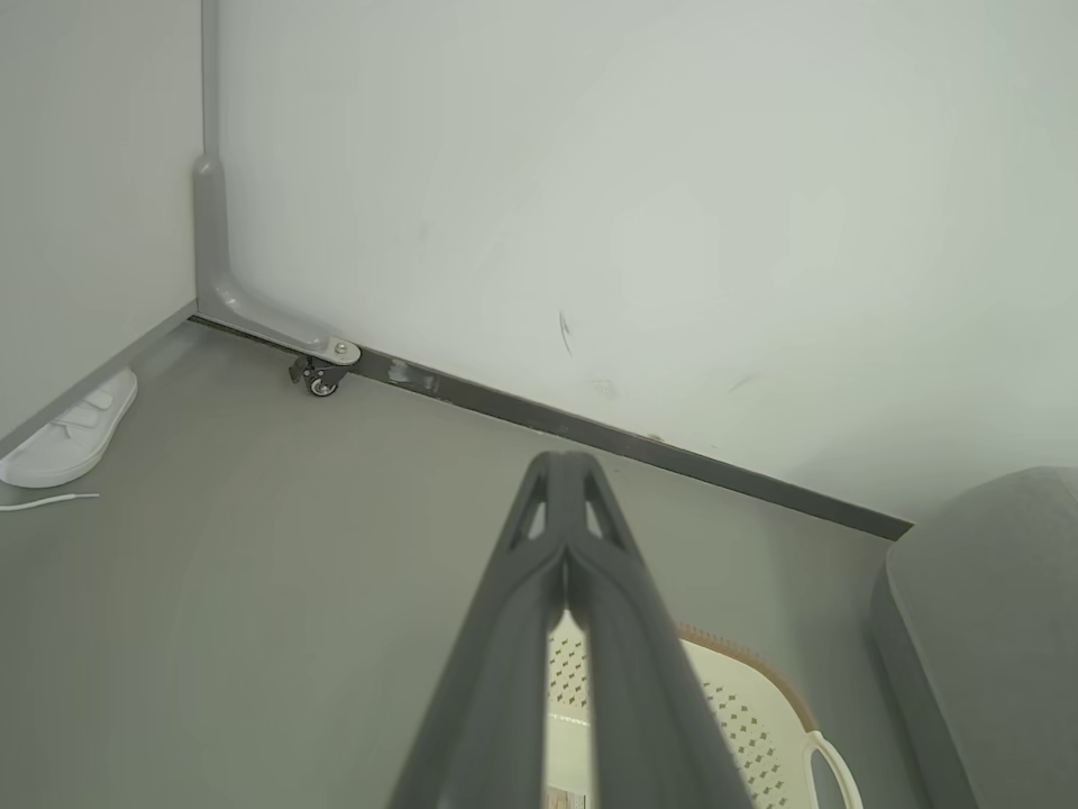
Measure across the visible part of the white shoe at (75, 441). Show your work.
Physical size ≈ 14.0 cm
Endpoints: (15, 486), (135, 397)
Apparent size = √((135 − 15)² + (486 − 397)²) = 149 px
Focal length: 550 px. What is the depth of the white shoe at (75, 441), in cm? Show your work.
Distance from the camera = focal length × physical size / apparent size = 550 × 14.0 / 149 = 51.7 cm
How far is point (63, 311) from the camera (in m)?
0.460
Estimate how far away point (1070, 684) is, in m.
0.429
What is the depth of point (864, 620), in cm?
72.8
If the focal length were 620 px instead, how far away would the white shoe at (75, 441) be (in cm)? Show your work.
Distance from the camera = focal length × physical size / apparent size = 620 × 14.0 / 149 = 58.3 cm
